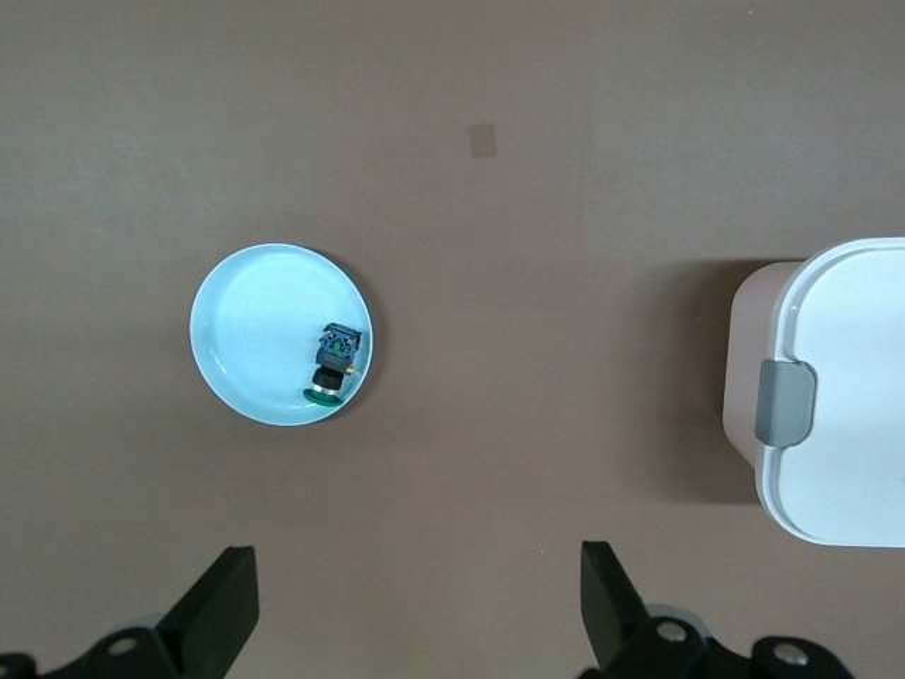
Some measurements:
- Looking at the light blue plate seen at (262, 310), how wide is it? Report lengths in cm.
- About 18.5 centimeters.
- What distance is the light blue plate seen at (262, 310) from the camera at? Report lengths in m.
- About 0.558 meters.
